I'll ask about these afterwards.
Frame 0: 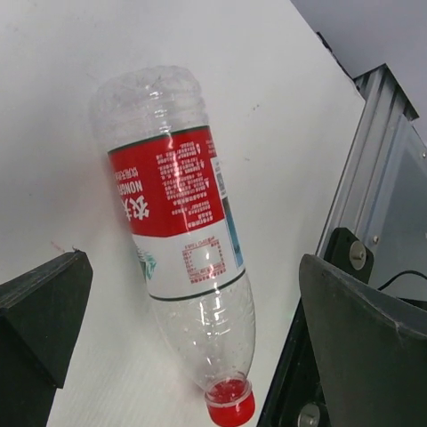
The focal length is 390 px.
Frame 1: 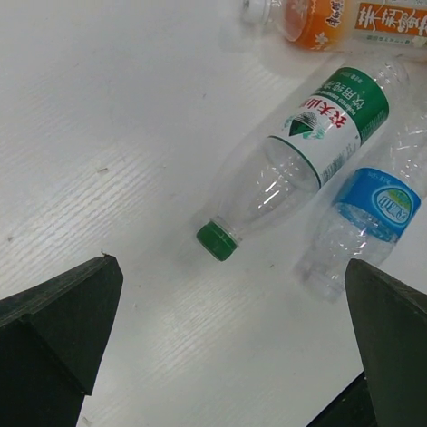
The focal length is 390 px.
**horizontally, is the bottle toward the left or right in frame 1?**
Right

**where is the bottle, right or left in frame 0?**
Left

